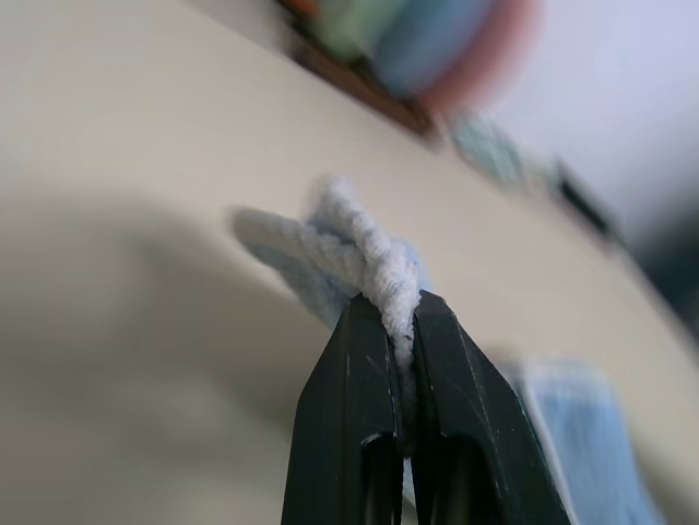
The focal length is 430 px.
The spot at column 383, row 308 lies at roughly 74 mm from the camera.
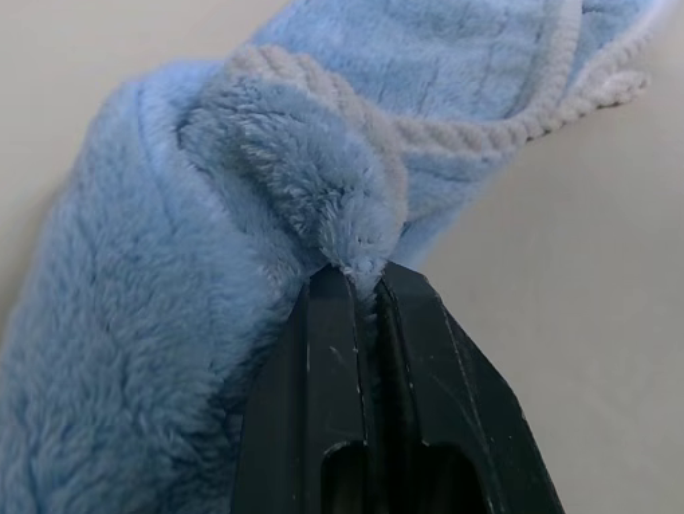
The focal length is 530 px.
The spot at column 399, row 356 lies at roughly 68 mm from the camera.
